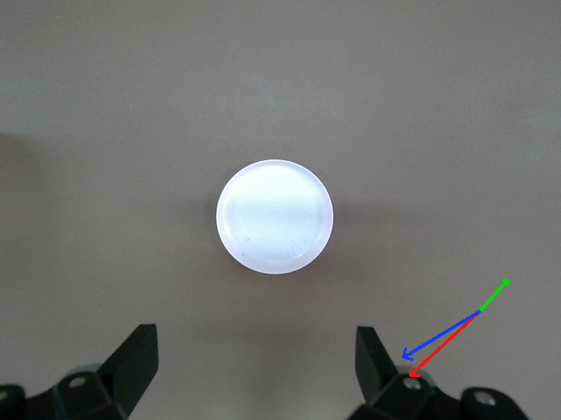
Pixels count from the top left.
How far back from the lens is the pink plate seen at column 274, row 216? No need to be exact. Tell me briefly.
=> It's 0.55 metres away.
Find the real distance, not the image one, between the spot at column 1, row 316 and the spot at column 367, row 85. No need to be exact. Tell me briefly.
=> About 0.72 metres.
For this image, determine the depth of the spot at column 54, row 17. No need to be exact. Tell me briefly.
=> Around 0.50 metres.
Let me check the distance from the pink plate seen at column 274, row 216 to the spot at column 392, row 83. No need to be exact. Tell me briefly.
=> Roughly 0.27 metres in a straight line.
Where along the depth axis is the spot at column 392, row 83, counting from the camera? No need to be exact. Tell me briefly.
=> Roughly 0.52 metres from the viewpoint.
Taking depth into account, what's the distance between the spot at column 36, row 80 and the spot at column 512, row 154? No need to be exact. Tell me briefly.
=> The distance is about 0.75 metres.
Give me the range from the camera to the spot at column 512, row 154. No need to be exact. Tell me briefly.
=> About 0.54 metres from the camera.
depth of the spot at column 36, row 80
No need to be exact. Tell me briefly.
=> Approximately 0.51 metres.
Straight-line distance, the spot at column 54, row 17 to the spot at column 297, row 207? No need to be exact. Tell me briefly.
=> Just about 0.46 metres.
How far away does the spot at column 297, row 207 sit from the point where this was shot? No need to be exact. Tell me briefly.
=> 0.54 metres, roughly.
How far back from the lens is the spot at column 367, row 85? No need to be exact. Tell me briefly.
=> I'd say 0.52 metres.
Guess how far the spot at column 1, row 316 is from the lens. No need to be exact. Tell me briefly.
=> It's 0.58 metres away.
